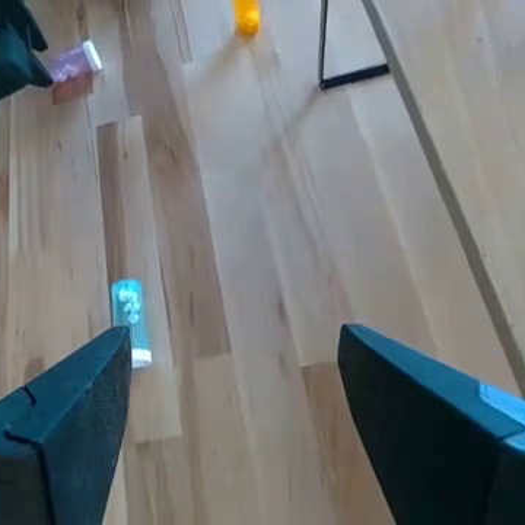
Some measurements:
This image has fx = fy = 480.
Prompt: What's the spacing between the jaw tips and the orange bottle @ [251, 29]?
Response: 40.6 centimeters

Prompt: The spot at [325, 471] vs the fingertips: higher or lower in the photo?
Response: lower

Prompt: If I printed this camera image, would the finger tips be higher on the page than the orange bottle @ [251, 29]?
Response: no

